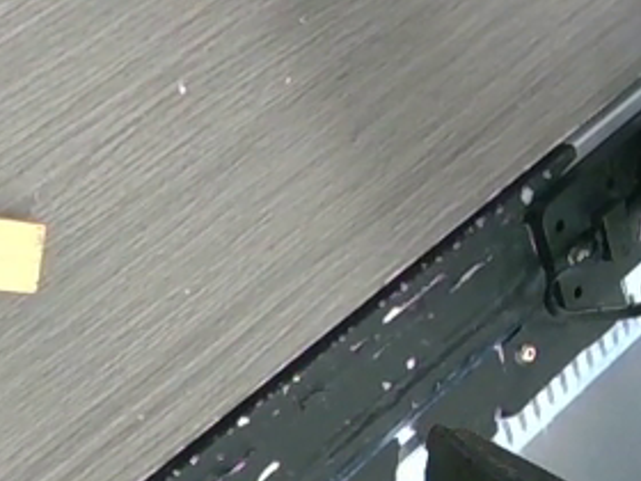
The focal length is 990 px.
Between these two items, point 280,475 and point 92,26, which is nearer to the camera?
point 92,26

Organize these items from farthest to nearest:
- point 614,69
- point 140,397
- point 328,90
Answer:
point 614,69 → point 328,90 → point 140,397

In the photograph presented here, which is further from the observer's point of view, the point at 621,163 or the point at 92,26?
the point at 621,163

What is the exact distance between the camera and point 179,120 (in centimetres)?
37.4

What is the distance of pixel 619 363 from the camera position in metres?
0.575

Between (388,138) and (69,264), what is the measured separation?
15.8cm

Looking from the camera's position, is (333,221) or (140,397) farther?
(333,221)

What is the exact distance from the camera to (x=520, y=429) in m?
0.530

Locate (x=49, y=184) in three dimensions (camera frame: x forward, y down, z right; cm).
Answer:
(34.3, -2.0, -9.6)

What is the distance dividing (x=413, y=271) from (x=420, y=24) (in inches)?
4.29

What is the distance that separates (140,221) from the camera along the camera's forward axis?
369mm

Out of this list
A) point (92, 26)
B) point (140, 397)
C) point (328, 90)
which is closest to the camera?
point (92, 26)

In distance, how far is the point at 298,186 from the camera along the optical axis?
0.416 metres

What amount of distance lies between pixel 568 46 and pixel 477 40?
63 mm

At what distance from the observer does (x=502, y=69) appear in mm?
481

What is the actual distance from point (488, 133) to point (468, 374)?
11.5 centimetres

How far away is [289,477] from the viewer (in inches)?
17.26

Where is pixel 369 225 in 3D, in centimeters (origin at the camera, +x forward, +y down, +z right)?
(44.4, -0.6, 2.0)

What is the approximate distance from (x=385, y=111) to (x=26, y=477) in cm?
21.5

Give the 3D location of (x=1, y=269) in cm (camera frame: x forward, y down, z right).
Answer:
(32.0, 0.9, -10.7)

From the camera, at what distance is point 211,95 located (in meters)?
0.381

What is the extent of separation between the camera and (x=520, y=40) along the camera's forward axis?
485 millimetres

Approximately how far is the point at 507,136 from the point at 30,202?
24.2 centimetres
